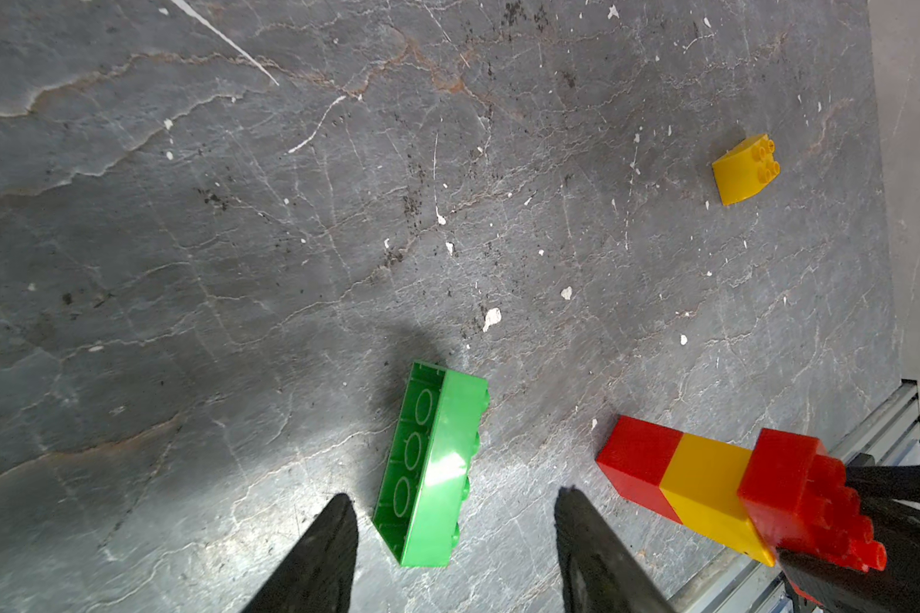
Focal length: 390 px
fingertips to the yellow brick near <703, 476>, forward component along the gripper's pointing direction only?
a. 0.318 m
b. 0.062 m
c. 0.184 m
d. 0.107 m
=> b
Forward distance along the approach axis, fingertips to the long green lego brick near <425, 487>?
a. 0.058 m
b. 0.031 m
=> b
How far sideways must you move the gripper to be aligned with the long green lego brick near <425, 487>, in meters?
=> 0.011 m left
The yellow brick near <703, 476> sits on which side of the fingers, left or right?
a. left
b. right
=> b
